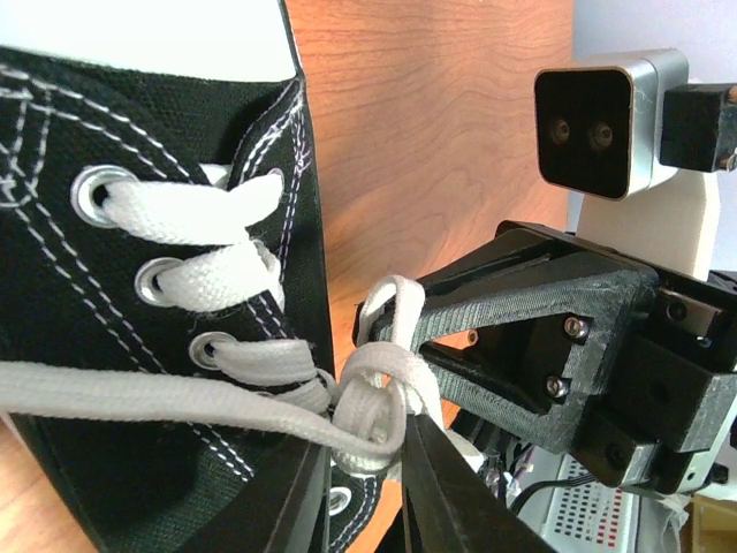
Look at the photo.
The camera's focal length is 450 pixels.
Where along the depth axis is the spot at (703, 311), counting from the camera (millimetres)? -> Around 129 millimetres.
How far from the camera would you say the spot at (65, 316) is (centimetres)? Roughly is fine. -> The spot at (65, 316) sits about 7 centimetres away.
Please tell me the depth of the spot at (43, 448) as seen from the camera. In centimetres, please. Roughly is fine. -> About 7 centimetres from the camera.
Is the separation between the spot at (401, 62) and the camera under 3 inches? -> No
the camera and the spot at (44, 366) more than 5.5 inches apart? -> No
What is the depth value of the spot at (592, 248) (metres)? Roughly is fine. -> Around 0.15 metres.
